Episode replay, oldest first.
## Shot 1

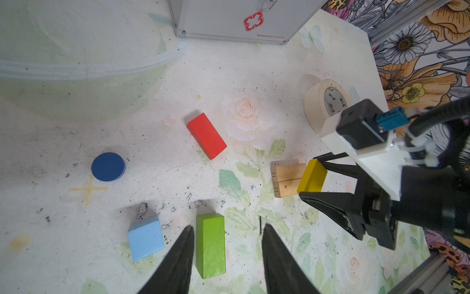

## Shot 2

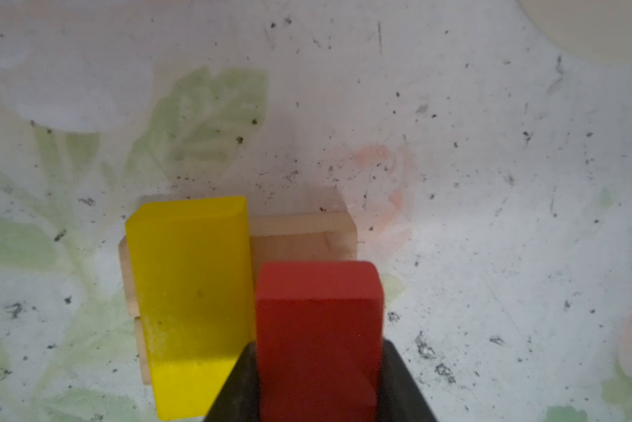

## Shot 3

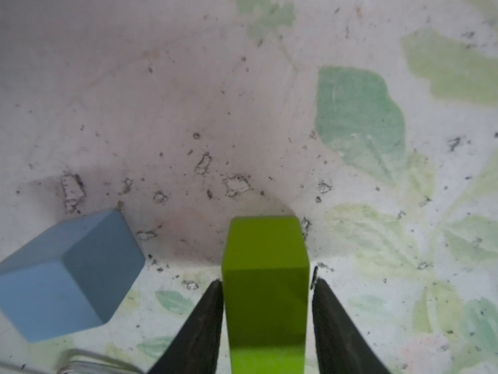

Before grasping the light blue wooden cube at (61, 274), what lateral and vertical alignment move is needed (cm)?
6.7 to the left, 2.6 up
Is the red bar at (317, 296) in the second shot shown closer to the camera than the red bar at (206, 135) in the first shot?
yes
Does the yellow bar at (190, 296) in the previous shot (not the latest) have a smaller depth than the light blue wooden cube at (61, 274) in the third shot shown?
no
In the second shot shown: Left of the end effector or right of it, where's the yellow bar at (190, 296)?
left
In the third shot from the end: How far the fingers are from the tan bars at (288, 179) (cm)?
22.2
